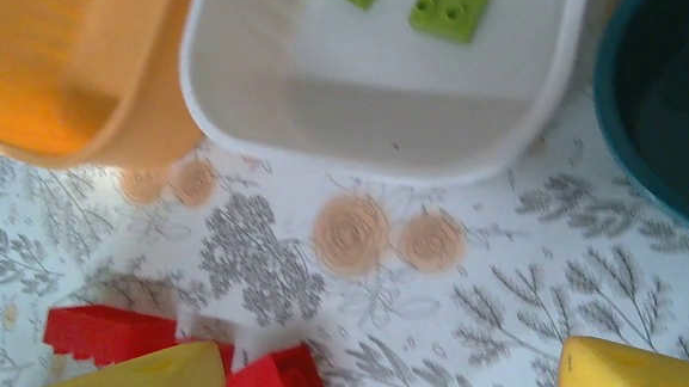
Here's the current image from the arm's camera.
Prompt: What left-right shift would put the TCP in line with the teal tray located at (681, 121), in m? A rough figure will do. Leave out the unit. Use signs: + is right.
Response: +0.12

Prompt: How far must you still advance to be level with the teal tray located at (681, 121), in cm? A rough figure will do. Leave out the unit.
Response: 11

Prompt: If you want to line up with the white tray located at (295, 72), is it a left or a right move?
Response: left

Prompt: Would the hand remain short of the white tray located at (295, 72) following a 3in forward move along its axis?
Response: Yes.

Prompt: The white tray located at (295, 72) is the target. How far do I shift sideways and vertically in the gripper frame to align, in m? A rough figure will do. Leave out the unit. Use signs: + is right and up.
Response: [-0.05, +0.02]

